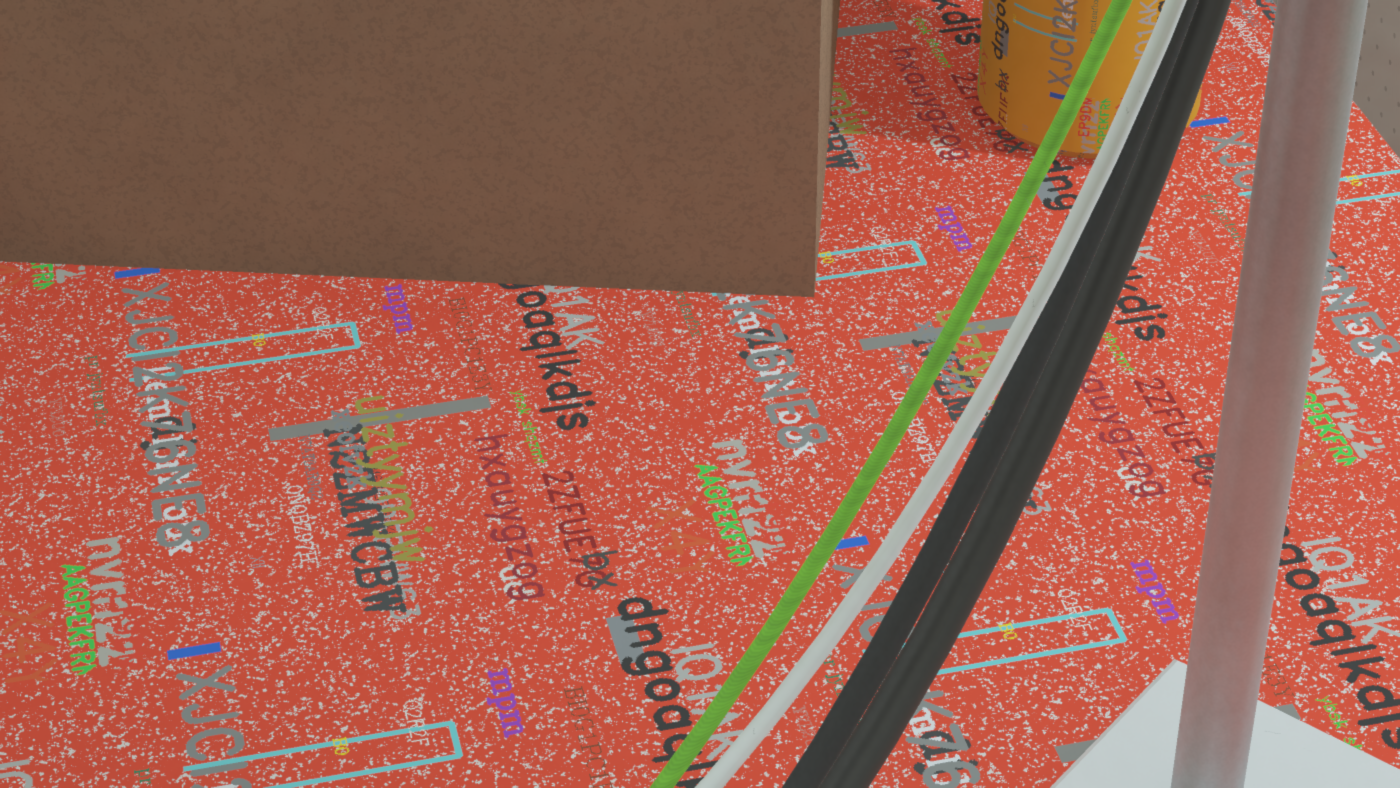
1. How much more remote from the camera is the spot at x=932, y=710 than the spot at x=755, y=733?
approx. 10.9 in
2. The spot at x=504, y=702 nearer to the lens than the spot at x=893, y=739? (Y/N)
N
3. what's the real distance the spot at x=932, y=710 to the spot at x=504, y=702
approx. 4.6 in
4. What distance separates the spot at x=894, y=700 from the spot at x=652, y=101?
approx. 15.0 in
